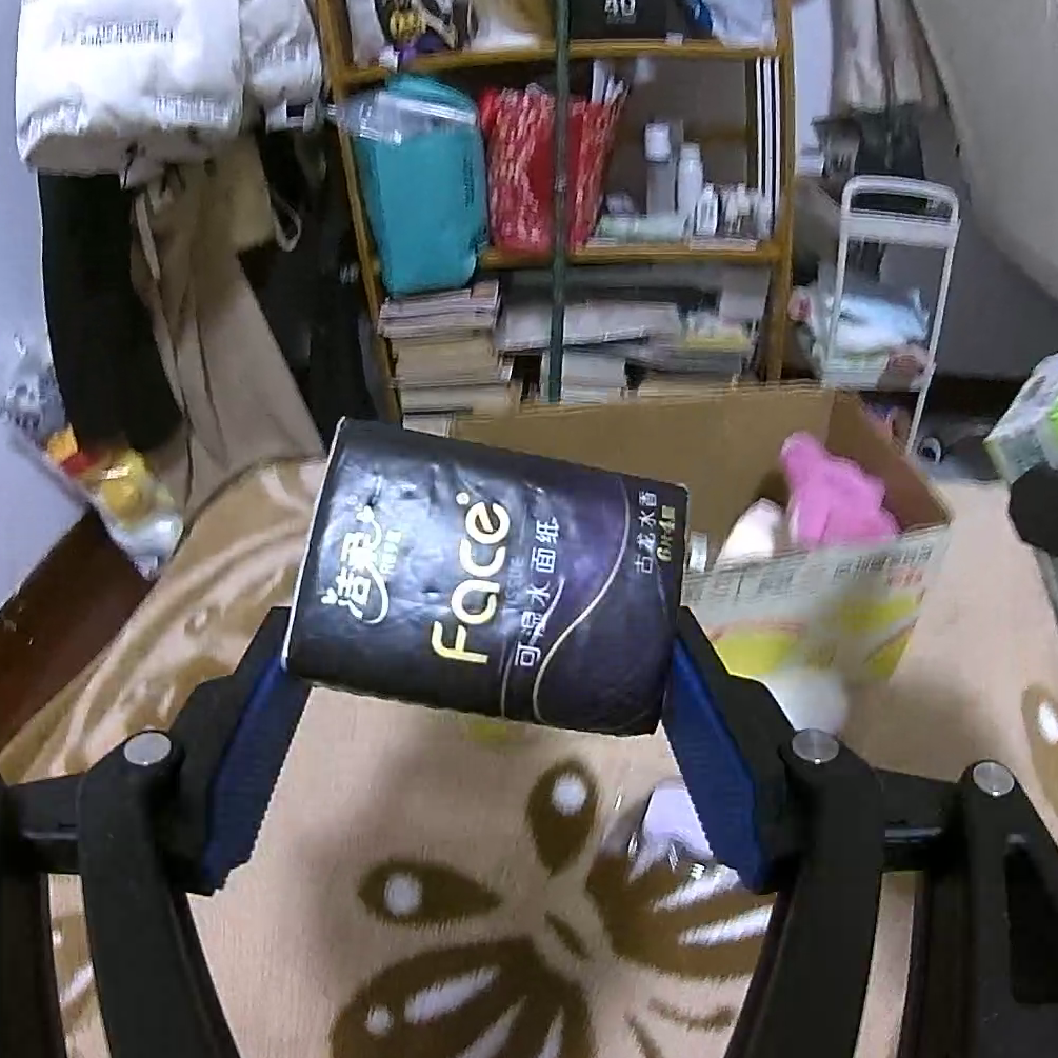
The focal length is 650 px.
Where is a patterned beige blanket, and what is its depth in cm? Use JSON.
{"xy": [434, 950], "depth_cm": 21.5}
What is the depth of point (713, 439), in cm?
37.7
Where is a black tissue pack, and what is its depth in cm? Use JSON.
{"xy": [468, 579], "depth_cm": 10.1}
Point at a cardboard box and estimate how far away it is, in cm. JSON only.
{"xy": [825, 607], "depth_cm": 25.9}
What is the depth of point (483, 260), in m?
1.000
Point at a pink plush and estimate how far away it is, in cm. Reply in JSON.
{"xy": [832, 493], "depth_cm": 29.6}
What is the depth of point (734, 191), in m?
0.992
